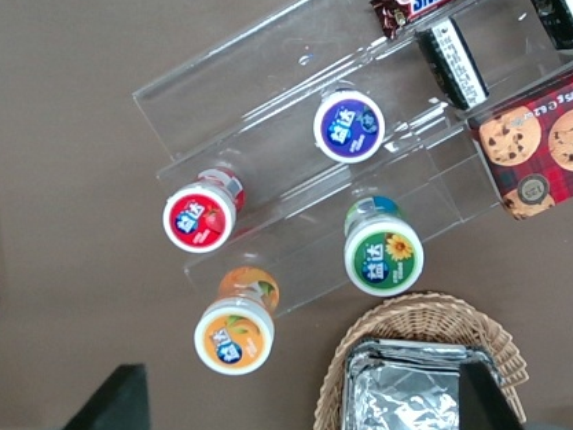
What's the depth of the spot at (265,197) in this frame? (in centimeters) Approx. 59.8 centimeters.
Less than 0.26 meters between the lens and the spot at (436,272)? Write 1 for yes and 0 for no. 0
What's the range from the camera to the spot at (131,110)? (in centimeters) Approx. 58.9 centimeters.
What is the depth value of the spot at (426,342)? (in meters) Approx. 0.605 meters.
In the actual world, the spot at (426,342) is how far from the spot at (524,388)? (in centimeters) Approx. 14.7 centimeters.
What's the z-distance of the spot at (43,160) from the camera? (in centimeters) Approx. 61.3 centimeters.
